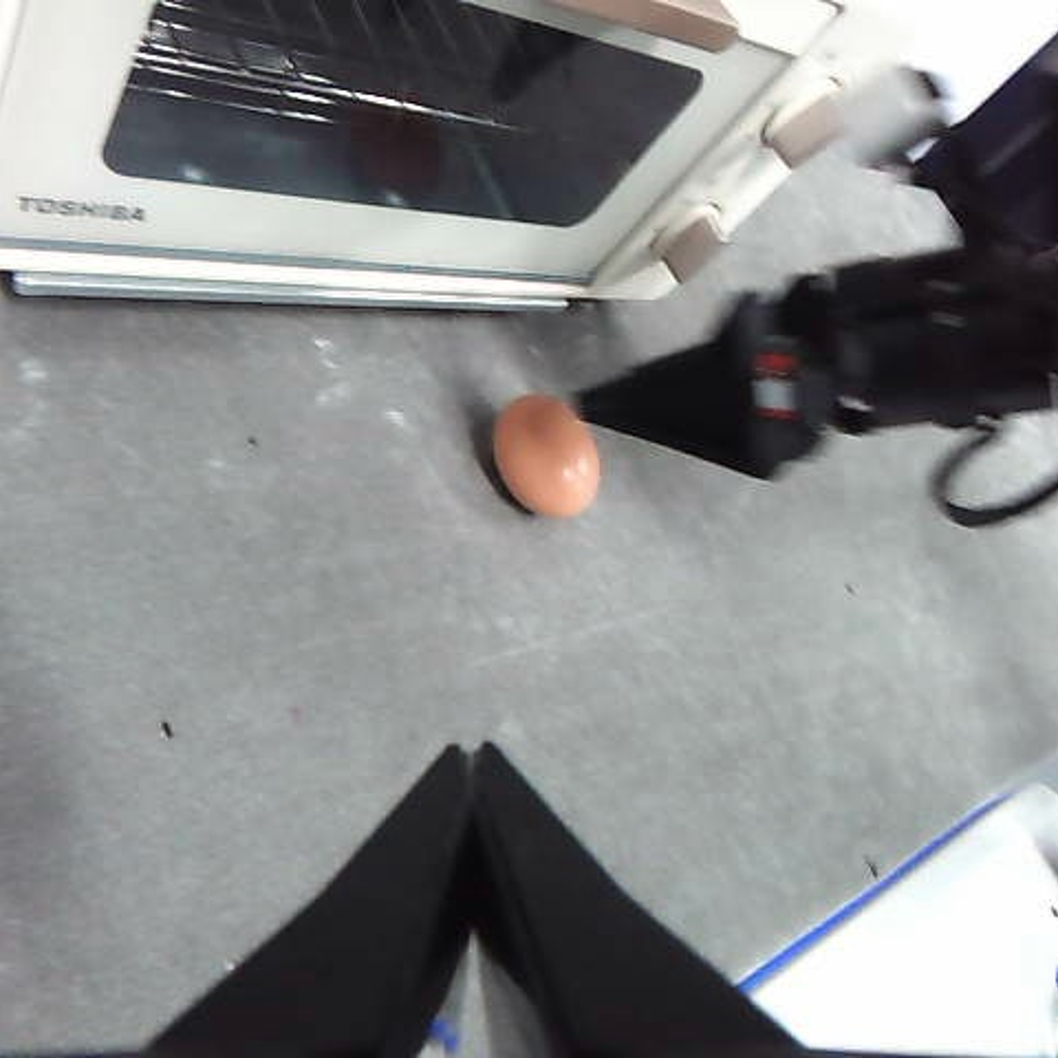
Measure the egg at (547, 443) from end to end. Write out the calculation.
Real span: about 5.4 cm
Endpoints: (547, 395), (547, 514)
Apparent span = 514 - 395 = 119 px
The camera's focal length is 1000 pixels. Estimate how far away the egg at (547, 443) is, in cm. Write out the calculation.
Depth = focal length * real span / apparent span = 1000 * 5.4 / 119 = 45.4 cm
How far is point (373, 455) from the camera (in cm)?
41.8
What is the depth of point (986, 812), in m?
0.518
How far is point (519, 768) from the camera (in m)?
0.377
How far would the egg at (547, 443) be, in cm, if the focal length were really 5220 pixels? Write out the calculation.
Depth = focal length * real span / apparent span = 5220 * 5.4 / 119 = 236.9 cm
